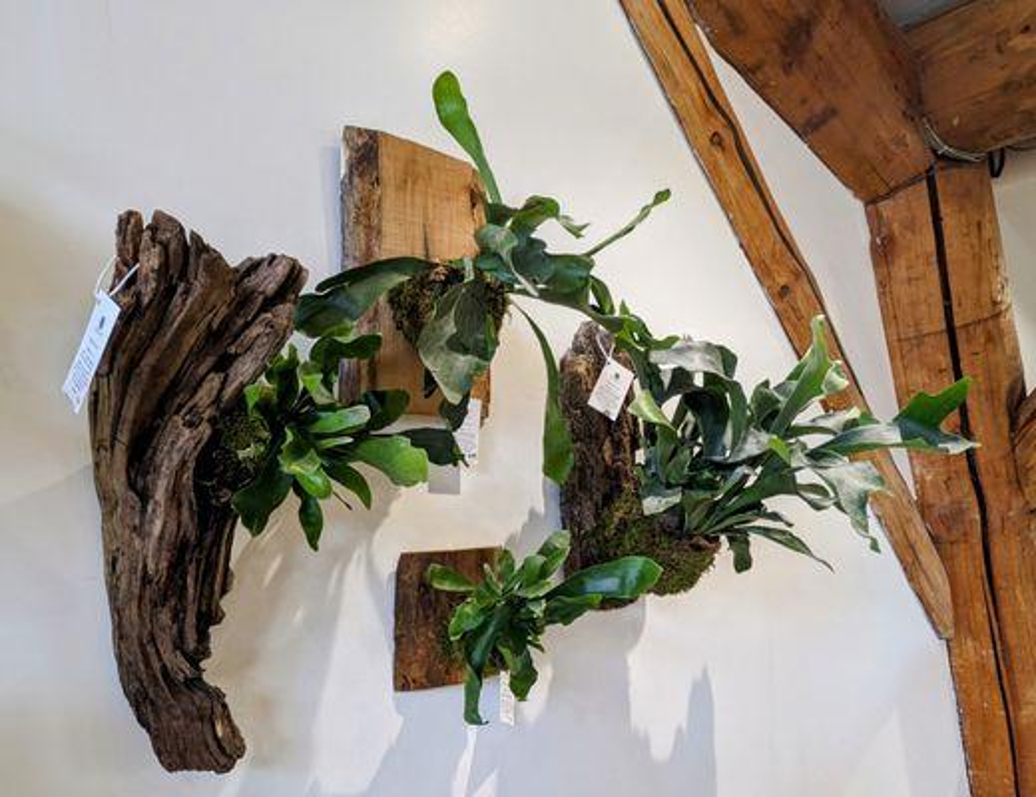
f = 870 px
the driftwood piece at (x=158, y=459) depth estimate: 77 cm
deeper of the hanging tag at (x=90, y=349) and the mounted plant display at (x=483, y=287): The mounted plant display
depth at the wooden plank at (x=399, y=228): 102 cm
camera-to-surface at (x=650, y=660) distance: 125 cm
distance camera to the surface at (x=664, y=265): 137 cm
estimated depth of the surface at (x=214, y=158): 93 cm
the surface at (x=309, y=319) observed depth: 87 cm
